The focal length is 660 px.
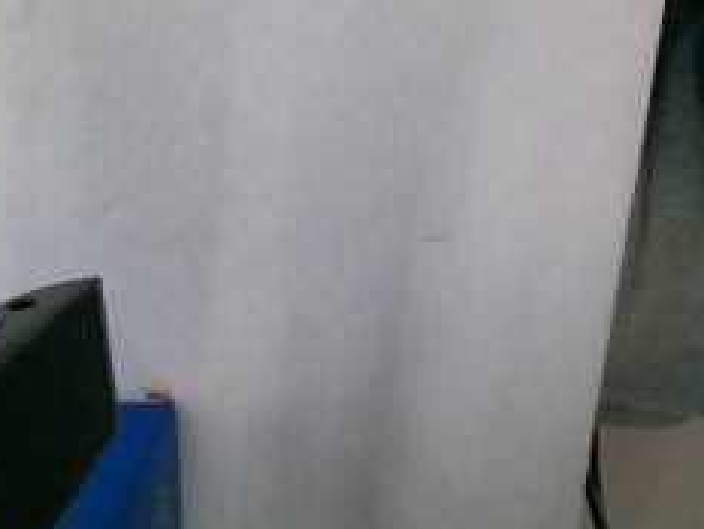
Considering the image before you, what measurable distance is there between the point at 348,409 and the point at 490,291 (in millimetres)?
61

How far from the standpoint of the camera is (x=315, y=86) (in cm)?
19.4

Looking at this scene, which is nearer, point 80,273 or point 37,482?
point 37,482

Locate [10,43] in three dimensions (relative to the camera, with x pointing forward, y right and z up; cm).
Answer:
(18.7, -9.6, 6.2)

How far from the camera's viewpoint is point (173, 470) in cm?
21.1

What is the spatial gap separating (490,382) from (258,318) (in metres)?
0.080

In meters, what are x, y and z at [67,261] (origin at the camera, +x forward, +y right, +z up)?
(0.202, -0.087, 0.001)

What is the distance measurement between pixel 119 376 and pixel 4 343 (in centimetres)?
14.0

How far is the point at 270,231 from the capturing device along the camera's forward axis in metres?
0.203

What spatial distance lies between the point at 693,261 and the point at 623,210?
153mm

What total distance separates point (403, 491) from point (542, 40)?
0.153 metres

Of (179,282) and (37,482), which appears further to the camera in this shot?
(179,282)

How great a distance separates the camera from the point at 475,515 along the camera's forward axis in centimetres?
23.0

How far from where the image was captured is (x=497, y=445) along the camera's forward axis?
0.736 ft

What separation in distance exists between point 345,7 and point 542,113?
6.6 centimetres

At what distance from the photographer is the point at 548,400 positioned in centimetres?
22.1

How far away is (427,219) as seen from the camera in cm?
20.4

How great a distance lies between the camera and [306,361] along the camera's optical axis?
0.214m

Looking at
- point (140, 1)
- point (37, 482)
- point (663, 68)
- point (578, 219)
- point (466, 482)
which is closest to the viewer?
point (37, 482)

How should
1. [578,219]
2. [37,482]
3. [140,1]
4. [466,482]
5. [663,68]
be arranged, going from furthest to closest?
[663,68]
[466,482]
[578,219]
[140,1]
[37,482]

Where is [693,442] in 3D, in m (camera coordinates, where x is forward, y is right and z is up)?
(1.016, 0.539, -0.282)

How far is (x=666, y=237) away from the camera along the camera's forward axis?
334mm

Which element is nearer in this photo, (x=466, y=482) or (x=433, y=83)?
(x=433, y=83)
